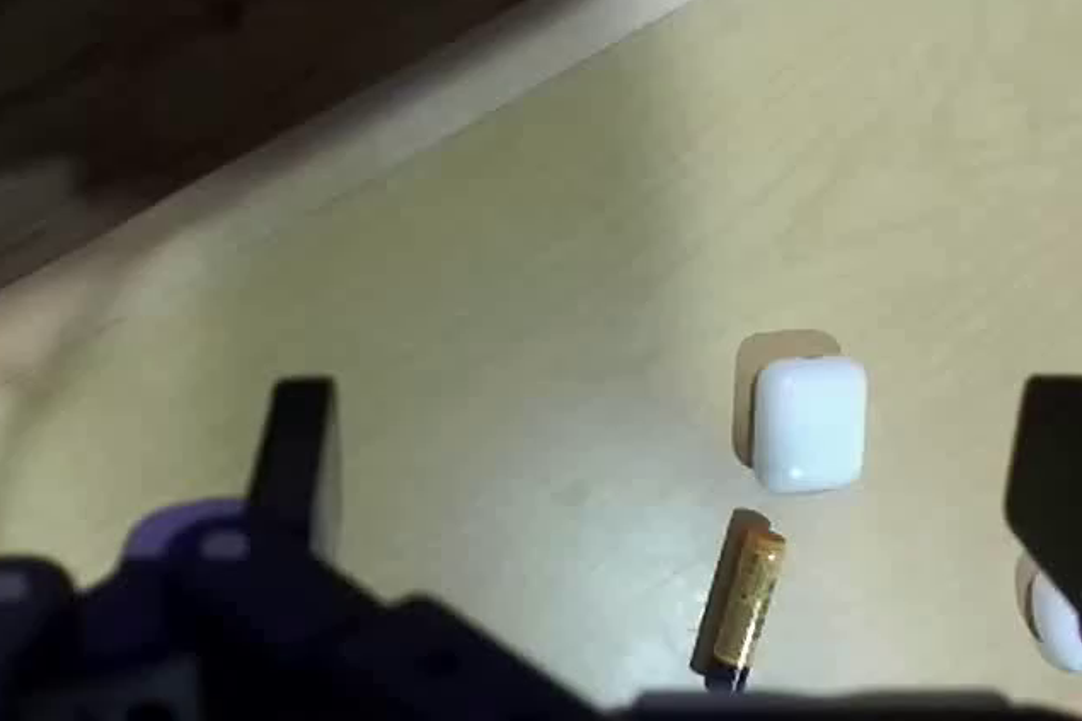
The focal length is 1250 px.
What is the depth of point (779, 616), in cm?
51.1
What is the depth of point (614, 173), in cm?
46.2
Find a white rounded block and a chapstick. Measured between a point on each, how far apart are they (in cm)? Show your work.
White rounded block: pixel (808, 392), depth: about 47.5 cm
Chapstick: pixel (748, 576), depth: about 50.1 cm
Gap across the image: about 7.7 cm
Depth gap = 50.1 - 47.5 = 2.6 cm
Distance = sqrt(gap across the image^2 + depth gap^2) = sqrt(7.7^2 + 2.6^2) = 8.1 cm
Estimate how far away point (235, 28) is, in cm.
121.9
